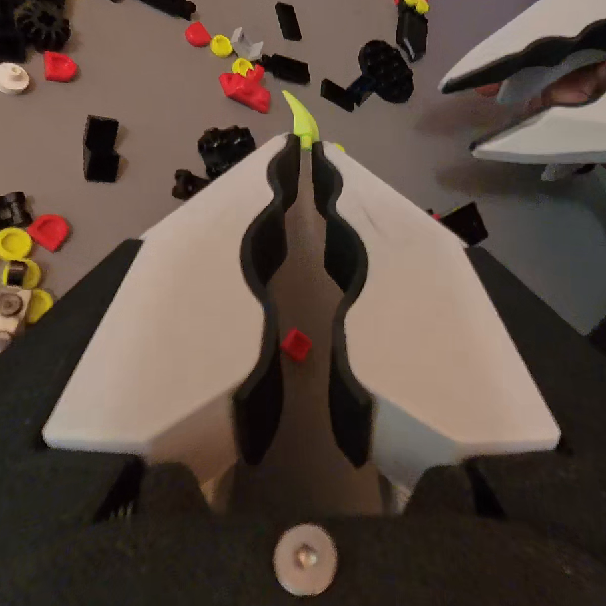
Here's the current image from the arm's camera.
I'd like the distance from the camera to pixel (x=580, y=237).

309mm

Please estimate how far pixel (x=55, y=175) lies from pixel (x=398, y=138).

147mm

How far off is pixel (x=520, y=359) from whoever took this picture?

77mm

From where this photo was taken, how far away is pixel (x=190, y=45)?

173mm

